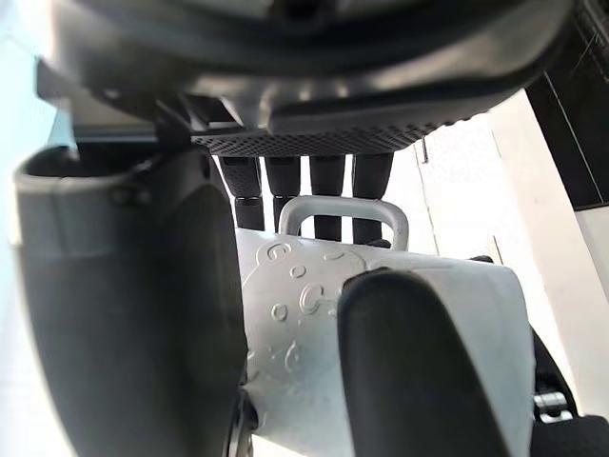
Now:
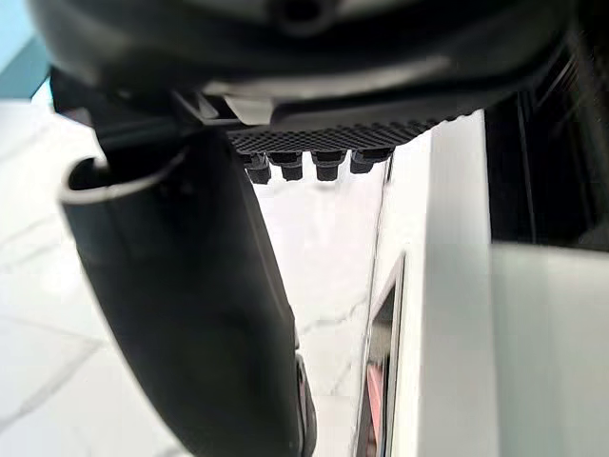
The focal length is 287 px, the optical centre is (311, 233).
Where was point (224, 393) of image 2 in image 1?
on the gripper
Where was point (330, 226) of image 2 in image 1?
hidden
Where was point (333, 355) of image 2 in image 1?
hidden
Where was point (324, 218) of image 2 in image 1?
hidden
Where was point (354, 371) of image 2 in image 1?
hidden
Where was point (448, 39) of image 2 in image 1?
on the gripper
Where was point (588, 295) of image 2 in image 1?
out of view
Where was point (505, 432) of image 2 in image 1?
out of view
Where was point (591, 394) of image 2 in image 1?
out of view
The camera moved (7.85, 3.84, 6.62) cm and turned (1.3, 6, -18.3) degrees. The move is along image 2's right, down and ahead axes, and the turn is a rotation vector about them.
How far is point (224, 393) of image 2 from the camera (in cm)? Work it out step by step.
Same point in image 1: it moves with the camera, so can't triangulate
Depth by eye ≈ 6.4 cm
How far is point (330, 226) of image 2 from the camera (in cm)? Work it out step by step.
Same point in image 1: hidden, so can't triangulate
Depth by eye ≈ 82.6 cm
